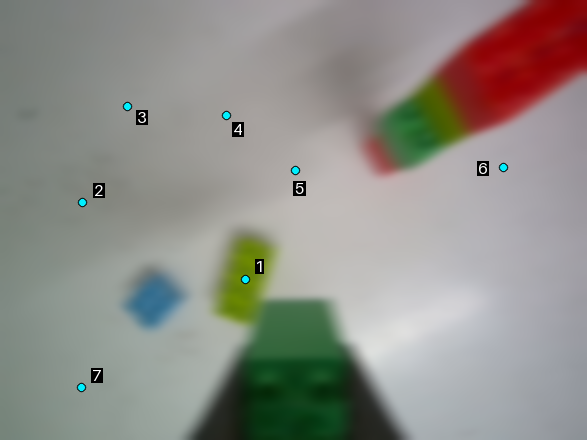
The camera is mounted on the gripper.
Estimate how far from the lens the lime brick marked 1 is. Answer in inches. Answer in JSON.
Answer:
{"estimate_in": 8.2}
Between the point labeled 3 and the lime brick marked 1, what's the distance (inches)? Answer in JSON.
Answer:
{"estimate_in": 7.2}
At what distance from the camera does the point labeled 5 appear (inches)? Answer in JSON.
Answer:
{"estimate_in": 8.9}
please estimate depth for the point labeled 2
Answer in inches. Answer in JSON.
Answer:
{"estimate_in": 9.0}
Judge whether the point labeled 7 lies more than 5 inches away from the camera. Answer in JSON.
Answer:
{"estimate": true}
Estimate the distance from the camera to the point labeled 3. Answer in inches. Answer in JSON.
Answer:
{"estimate_in": 9.0}
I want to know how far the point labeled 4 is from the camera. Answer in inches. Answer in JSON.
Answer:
{"estimate_in": 8.9}
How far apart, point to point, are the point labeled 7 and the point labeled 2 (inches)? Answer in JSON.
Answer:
{"estimate_in": 6.2}
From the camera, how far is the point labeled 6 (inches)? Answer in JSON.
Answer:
{"estimate_in": 8.7}
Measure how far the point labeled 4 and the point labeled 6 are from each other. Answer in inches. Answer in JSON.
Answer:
{"estimate_in": 10.1}
